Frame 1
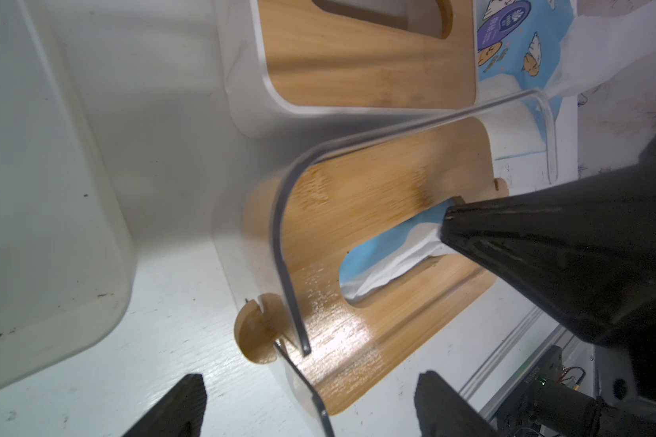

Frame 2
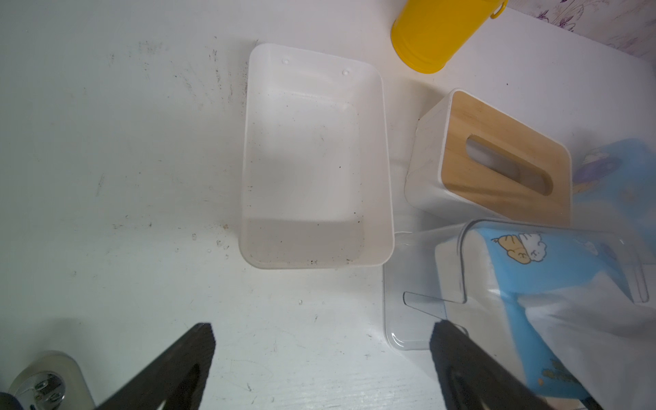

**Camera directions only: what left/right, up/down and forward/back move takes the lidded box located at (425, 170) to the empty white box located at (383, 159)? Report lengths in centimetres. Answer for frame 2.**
5.2 cm left, then 0.5 cm up, then 2.9 cm back

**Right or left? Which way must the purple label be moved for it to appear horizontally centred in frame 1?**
left

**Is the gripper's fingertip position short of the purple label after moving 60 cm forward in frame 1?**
no

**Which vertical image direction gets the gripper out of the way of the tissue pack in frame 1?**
down

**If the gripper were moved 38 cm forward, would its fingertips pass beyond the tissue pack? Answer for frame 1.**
yes

